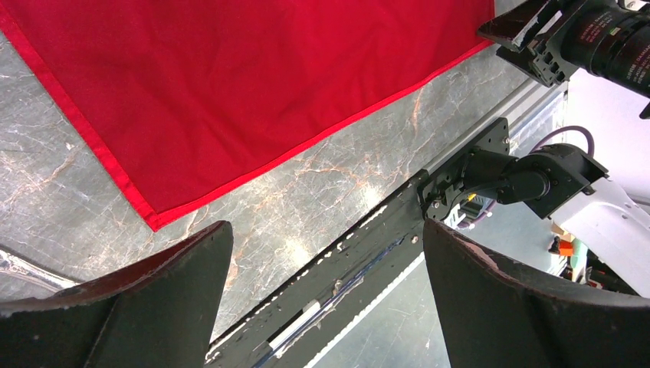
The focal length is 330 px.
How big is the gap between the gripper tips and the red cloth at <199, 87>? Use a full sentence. Measured at the fingertips, my distance to the red cloth at <199, 87> is 16.7 cm.
